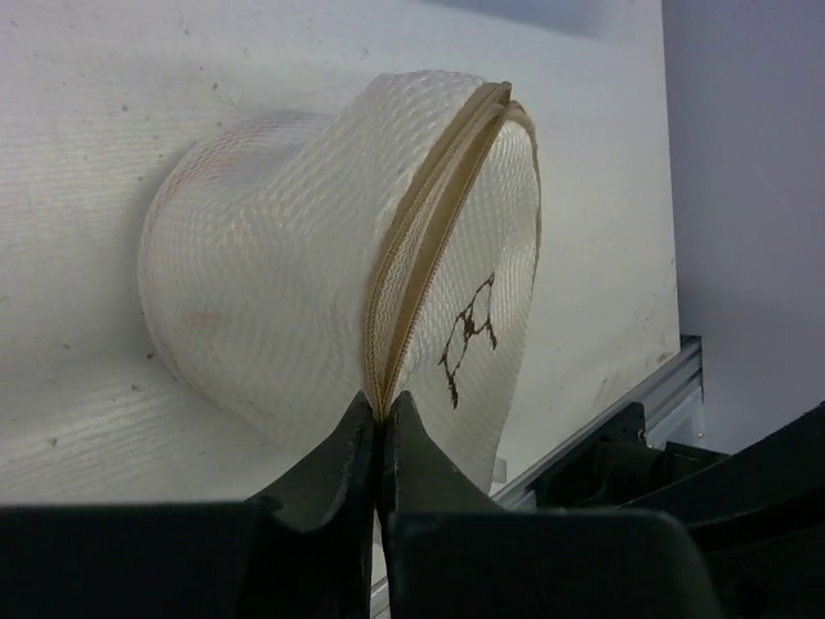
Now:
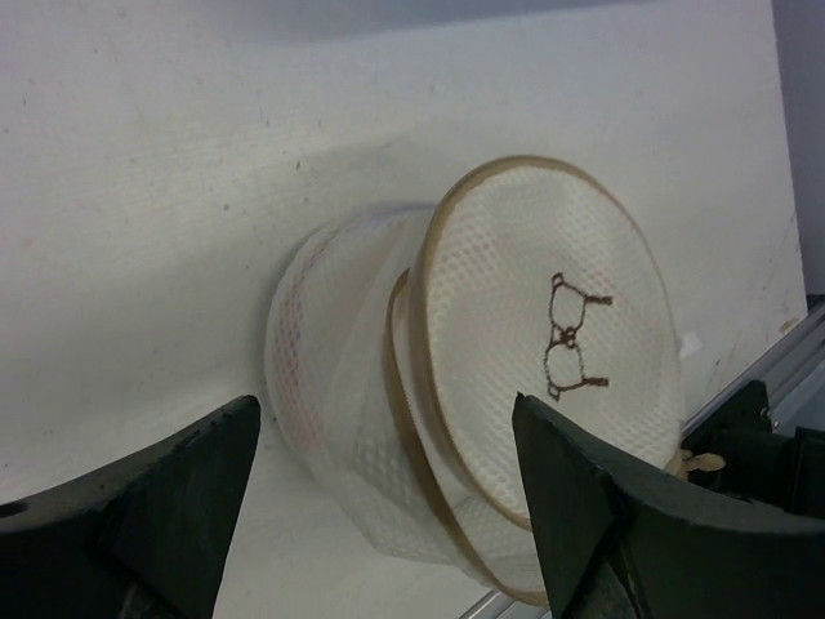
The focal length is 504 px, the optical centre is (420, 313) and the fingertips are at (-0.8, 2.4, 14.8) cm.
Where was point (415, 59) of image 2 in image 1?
[354, 17]
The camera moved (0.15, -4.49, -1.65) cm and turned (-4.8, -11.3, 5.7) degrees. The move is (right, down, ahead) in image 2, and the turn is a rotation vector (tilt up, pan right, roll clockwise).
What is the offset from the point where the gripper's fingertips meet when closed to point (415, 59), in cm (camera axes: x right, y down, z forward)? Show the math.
Same point in image 1: (354, 17)
Lens distortion: small
Without the rotation = (354, 17) rotated by (4.8, 11.3, -5.7) degrees = (420, -35)
Shift in y = -35 - 59 = -94 px
Pixels from centre = -35 - 313 = -348 px
Depth = (focal length × move down - pixels from centre × move ahead) / shift = (504 × (-4.49) - (-348) × (-1.65)) / (-94) = (-2262.96 - 574.2) / (-94) = -2837.16 / (-94) = 30.2 cm
Right of the camera = (x - centre x) × depth / focal length = (415 - 420) × 30.2 / 504 = -0.3 cm
Down from the camera = (y - centre y) × depth / focal length = (59 - 313) × 30.2 / 504 = -15.2 cm
Offset = (right, down, depth) - fingertips = (-0.3, -15.2, 30.2) - (-0.8, 2.4, 14.8) = (0.5, -17.6, 15.4) cm
Would closing now pinch that exact spot? no
